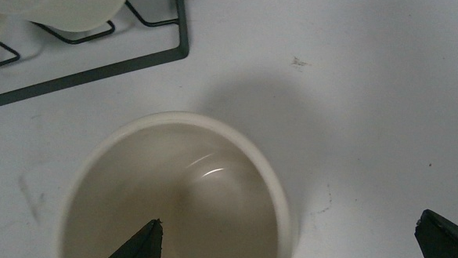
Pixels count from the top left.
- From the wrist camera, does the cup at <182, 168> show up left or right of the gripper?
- left
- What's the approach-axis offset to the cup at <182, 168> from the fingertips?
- about 9.4 cm
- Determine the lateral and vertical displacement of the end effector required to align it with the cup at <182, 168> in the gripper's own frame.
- 5.3 cm left, 4.2 cm down
